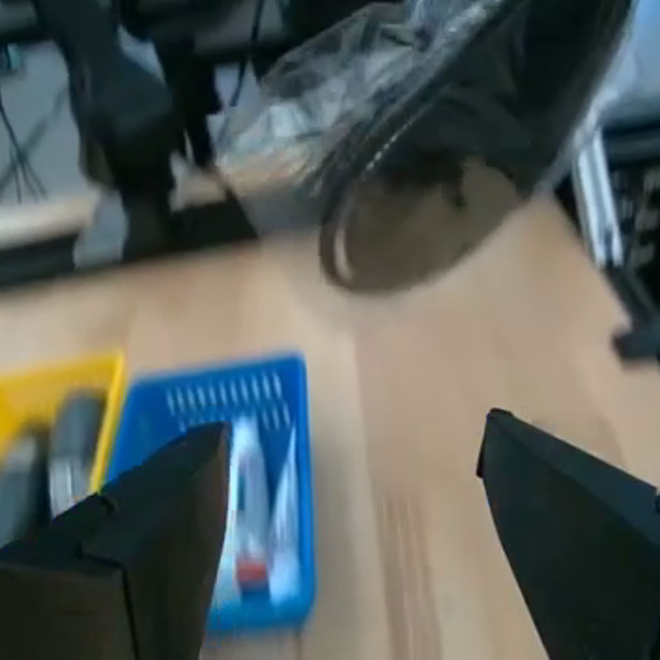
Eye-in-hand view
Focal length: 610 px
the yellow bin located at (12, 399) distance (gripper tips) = 0.373 metres
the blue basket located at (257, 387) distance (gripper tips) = 0.269 metres
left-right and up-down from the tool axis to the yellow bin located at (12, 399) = 0.208 metres left, 0.132 metres down
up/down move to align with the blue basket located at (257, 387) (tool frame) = 0.106 metres down
